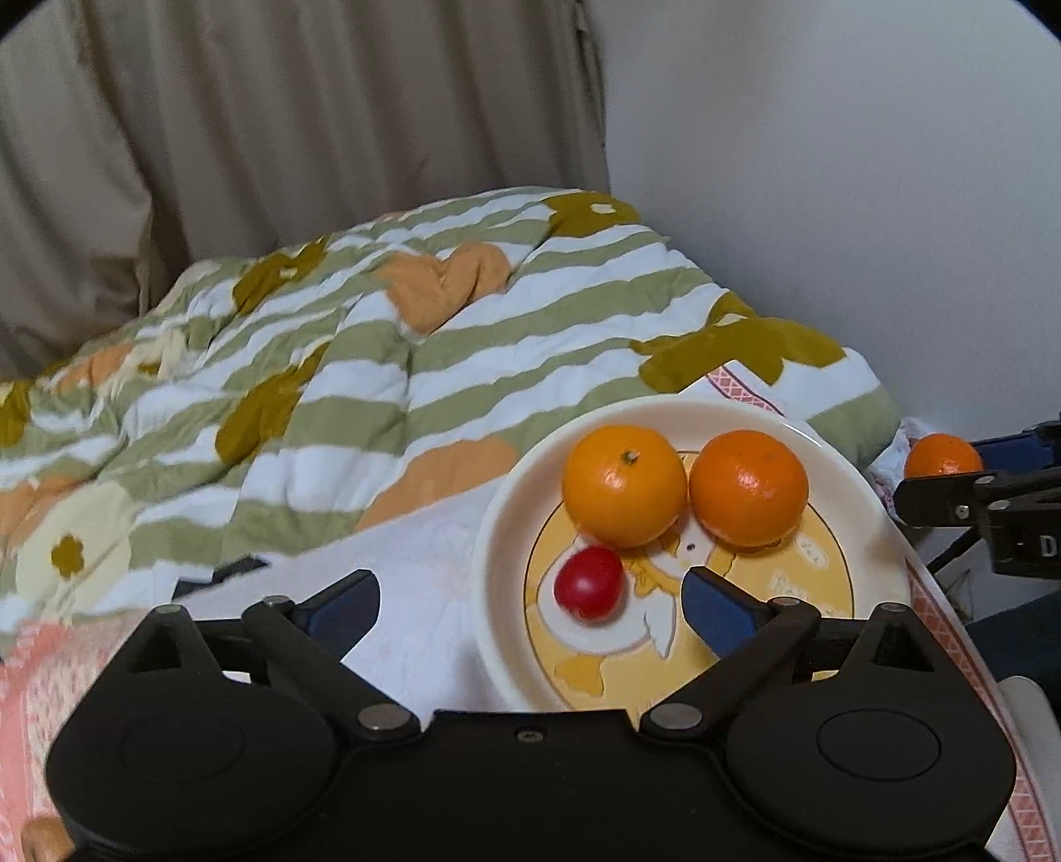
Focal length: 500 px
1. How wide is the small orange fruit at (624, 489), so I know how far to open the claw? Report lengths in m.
0.057
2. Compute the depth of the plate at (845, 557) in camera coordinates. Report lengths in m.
0.213
